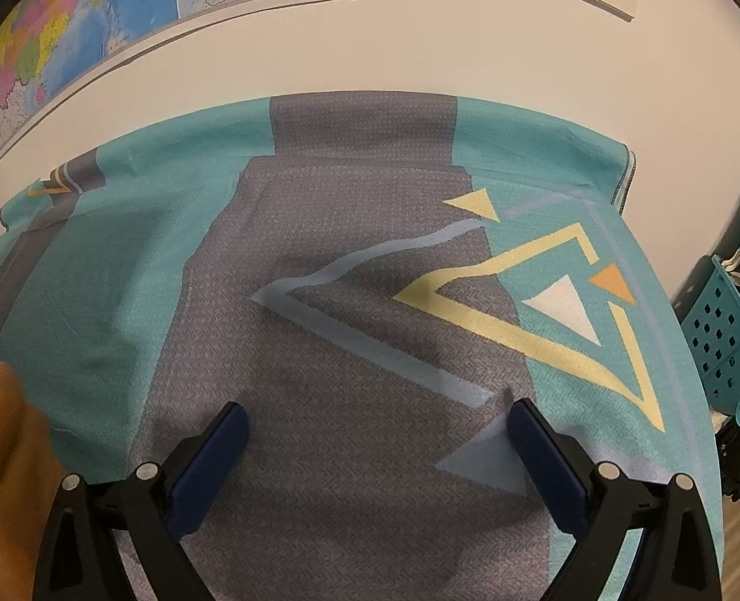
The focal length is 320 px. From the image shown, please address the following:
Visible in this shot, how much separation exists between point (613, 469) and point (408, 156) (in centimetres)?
28.1

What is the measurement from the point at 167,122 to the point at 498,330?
36.8 cm

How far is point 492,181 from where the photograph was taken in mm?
210

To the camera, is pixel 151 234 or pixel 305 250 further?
pixel 151 234

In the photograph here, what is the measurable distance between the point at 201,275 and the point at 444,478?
0.505 feet

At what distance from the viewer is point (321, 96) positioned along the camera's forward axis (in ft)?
0.80

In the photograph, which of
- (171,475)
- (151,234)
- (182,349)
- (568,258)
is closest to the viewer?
(171,475)

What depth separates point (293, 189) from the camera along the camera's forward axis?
0.20 m

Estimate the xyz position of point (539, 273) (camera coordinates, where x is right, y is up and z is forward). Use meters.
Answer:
(0.089, 0.015, 0.150)

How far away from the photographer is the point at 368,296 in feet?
0.47

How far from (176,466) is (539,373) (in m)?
0.13

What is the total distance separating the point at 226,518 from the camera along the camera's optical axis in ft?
0.27

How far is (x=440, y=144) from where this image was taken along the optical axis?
262 millimetres

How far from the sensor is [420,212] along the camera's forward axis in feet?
0.60

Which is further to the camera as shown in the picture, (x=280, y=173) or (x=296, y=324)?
(x=280, y=173)

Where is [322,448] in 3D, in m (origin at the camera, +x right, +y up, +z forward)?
(-0.017, -0.052, 0.103)

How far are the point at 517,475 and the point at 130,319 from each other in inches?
7.98

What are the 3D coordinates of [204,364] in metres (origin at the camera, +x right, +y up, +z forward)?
(-0.073, -0.027, 0.124)

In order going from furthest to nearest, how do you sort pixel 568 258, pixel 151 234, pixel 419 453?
pixel 151 234, pixel 568 258, pixel 419 453

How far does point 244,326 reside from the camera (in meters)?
0.14

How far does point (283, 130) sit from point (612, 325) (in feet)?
0.98

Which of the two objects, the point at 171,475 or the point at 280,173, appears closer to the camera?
the point at 171,475

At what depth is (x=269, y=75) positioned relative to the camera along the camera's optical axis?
23.3 cm
